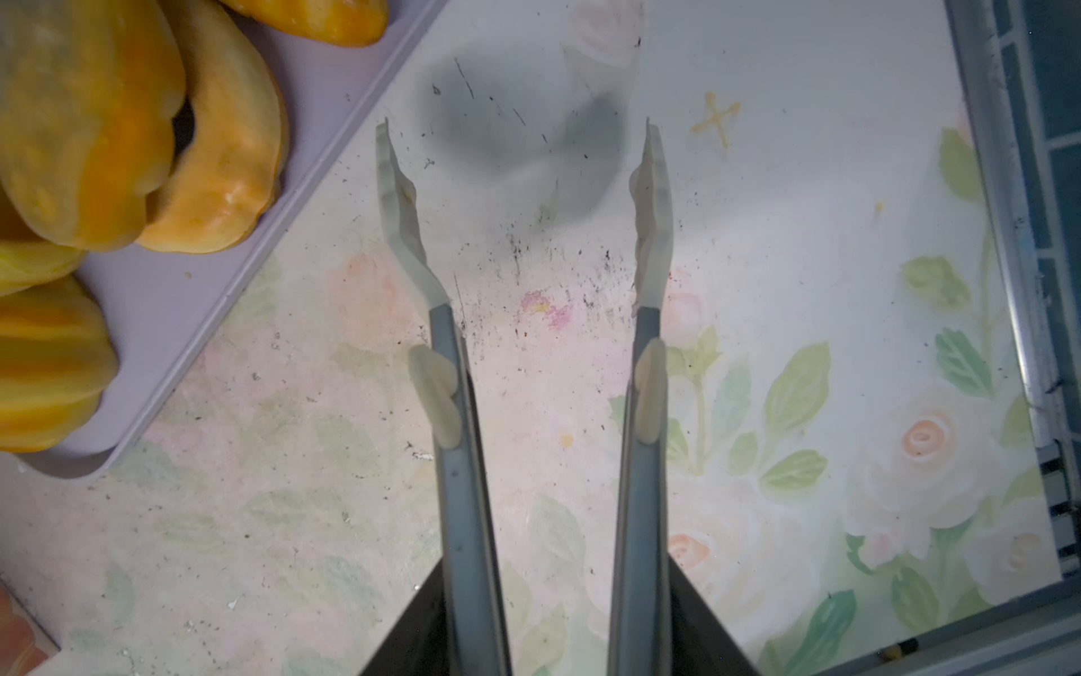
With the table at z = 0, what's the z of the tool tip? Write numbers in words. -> Twelve centimetres
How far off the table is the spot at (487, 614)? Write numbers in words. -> Fourteen centimetres
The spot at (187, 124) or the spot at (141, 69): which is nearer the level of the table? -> The spot at (187, 124)
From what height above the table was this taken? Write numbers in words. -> Twenty-one centimetres
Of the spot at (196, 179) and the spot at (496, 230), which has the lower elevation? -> The spot at (496, 230)
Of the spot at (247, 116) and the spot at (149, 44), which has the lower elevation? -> The spot at (247, 116)
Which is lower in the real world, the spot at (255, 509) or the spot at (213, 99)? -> The spot at (255, 509)
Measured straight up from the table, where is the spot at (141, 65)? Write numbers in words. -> Five centimetres
